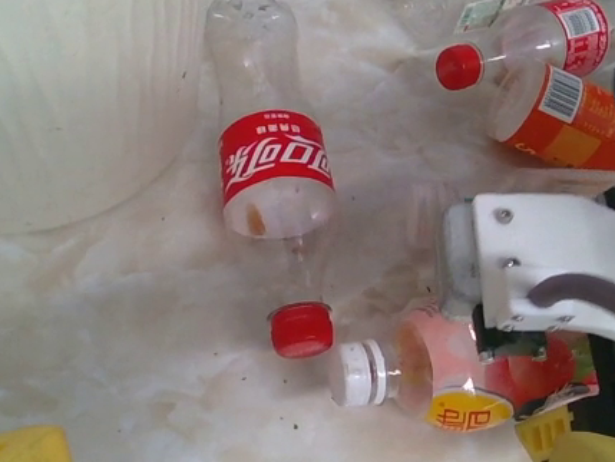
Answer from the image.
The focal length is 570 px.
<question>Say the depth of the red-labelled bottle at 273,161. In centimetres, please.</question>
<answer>29.3 centimetres</answer>
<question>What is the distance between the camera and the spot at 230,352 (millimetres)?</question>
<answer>298 millimetres</answer>
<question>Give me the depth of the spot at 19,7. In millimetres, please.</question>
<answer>190 millimetres</answer>
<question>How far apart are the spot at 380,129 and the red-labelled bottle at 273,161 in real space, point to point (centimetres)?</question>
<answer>13.4 centimetres</answer>
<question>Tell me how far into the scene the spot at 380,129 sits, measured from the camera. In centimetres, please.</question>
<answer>40.2 centimetres</answer>
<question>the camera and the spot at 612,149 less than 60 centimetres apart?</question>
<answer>yes</answer>
